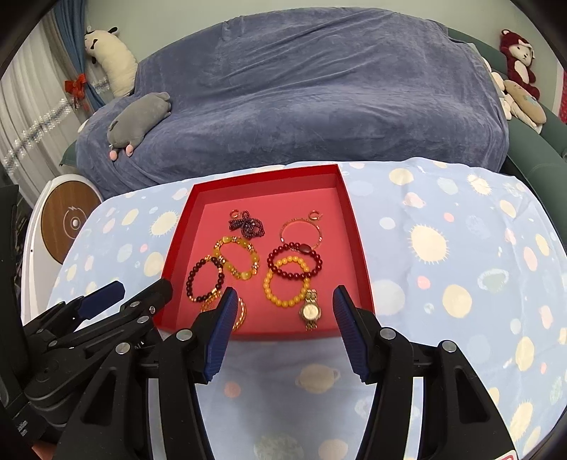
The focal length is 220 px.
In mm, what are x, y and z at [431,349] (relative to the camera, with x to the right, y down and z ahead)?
(60, 46, 66)

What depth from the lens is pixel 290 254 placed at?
290 millimetres

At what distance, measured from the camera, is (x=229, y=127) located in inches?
29.51

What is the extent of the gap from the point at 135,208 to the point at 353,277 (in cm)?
48.9

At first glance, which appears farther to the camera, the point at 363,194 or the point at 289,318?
the point at 363,194

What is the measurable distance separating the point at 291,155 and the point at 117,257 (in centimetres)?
66.9

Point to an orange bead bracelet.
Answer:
(272,297)

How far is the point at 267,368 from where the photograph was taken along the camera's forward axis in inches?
8.10

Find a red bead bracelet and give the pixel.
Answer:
(283, 274)

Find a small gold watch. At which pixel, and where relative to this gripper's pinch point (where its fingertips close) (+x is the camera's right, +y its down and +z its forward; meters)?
[310, 311], offset (0.026, 0.042, 0.096)

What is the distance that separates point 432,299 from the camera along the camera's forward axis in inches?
8.48

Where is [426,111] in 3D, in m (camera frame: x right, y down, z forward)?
(0.559, -0.502, 0.624)

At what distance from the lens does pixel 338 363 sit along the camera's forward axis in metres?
0.197

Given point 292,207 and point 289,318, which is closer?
point 289,318

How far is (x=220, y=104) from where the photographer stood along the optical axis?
0.916 meters

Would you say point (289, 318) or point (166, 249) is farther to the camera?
point (166, 249)

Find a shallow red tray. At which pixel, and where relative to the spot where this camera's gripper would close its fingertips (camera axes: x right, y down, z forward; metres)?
(358, 247), offset (0.081, -0.026, 0.107)

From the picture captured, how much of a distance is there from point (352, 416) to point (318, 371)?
0.065 metres

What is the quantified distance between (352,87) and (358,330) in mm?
1044

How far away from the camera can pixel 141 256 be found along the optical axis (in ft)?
1.105

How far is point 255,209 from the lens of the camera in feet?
1.149
